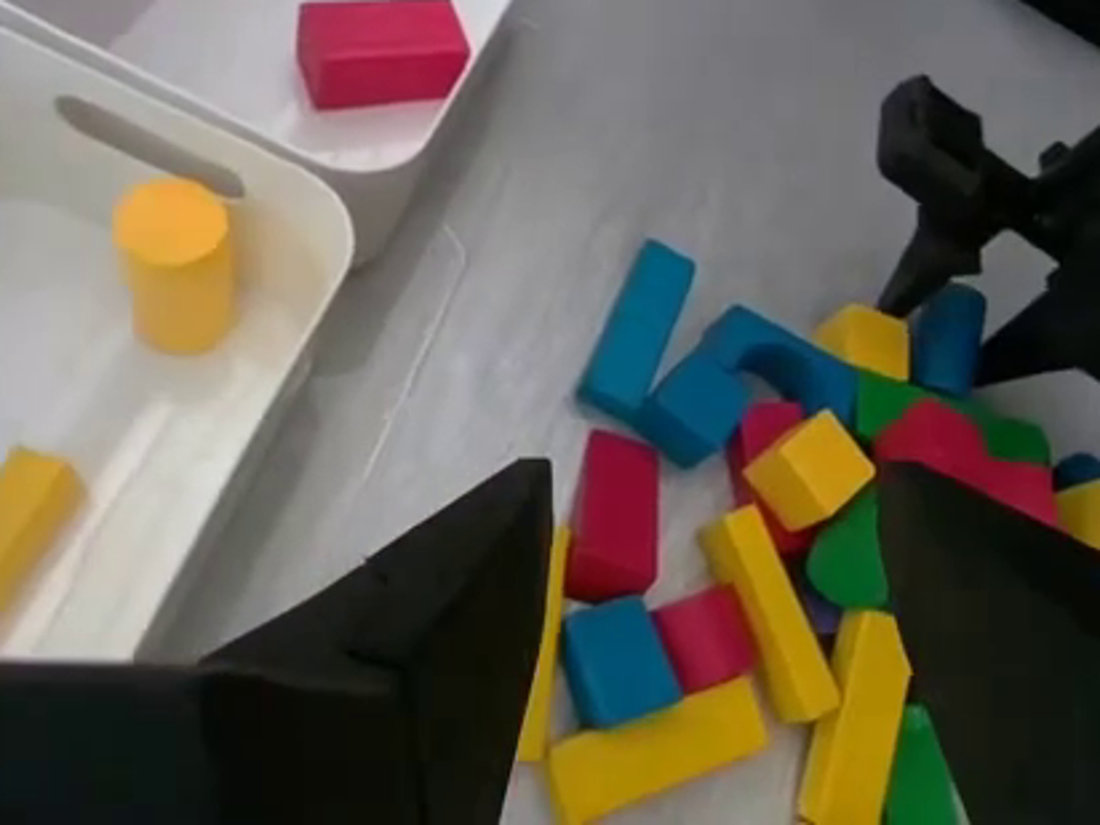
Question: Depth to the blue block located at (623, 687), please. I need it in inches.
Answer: Approximately 11 in.

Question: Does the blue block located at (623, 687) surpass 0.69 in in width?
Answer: Yep.

